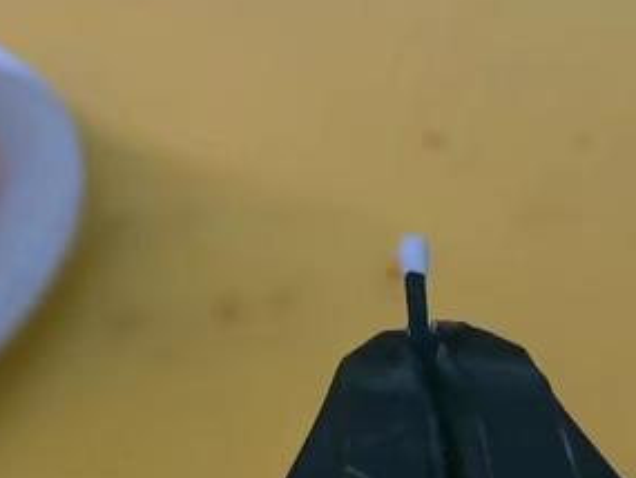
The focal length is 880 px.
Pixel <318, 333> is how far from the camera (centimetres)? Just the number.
15.1
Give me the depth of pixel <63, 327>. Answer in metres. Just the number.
0.154
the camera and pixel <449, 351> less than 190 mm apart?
Yes.
